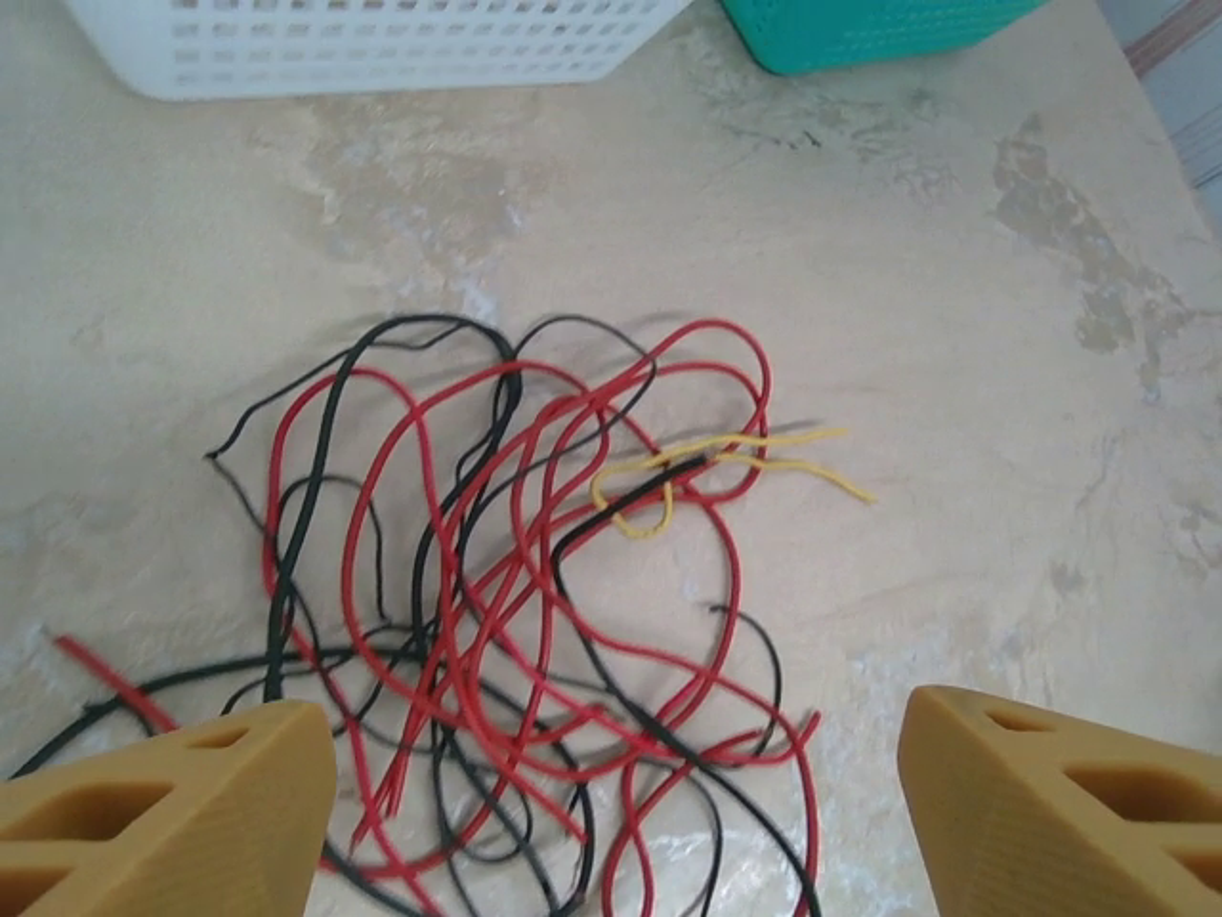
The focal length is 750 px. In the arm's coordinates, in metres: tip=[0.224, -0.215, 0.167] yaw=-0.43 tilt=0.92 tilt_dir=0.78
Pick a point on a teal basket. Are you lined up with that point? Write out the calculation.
Teal basket: at (795, 37)
Going straight down, the gripper lands at: (407, 739)
Error right in the picture: about 0.145 m
Error up in the picture: about 0.314 m
Picture right, in the arm's axes = (cos(yaw), sin(yaw)) = (cos(-0.43), sin(-0.43)) = (0.909, -0.417)
Picture up, in the arm's axes = (-sin(yaw), cos(yaw)) = (0.417, 0.909)
Move = error right * picture right + error up * picture up = 0.145 * (0.909, -0.417) + 0.314 * (0.417, 0.909) = (0.263, 0.225) m
New position = tip + move = (0.224, -0.215) + (0.263, 0.225) = (0.487, 0.010) m
Length of the move = sqrt(0.263^2 + 0.225^2) = 0.346 m
Lined up (within 0.02 m)? 0.346 >= 0.02, so no
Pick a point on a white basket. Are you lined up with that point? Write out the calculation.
White basket: at (176, 48)
Going straight down, the gripper lands at: (407, 739)
Error right in the picture: about -0.094 m
Error up in the picture: about 0.191 m
Picture right, in the arm's axes = (cos(yaw), sin(yaw)) = (cos(-0.43), sin(-0.43)) = (0.909, -0.417)
Picture up, in the arm's axes = (-sin(yaw), cos(yaw)) = (0.417, 0.909)
Move = error right * picture right + error up * picture up = -0.094 * (0.909, -0.417) + 0.191 * (0.417, 0.909) = (-0.006, 0.213) m
New position = tip + move = (0.224, -0.215) + (-0.006, 0.213) = (0.218, -0.002) m
Length of the move = sqrt((-0.006)^2 + 0.213^2) = 0.213 m
Lined up (within 0.02 m)? 0.213 >= 0.02, so no
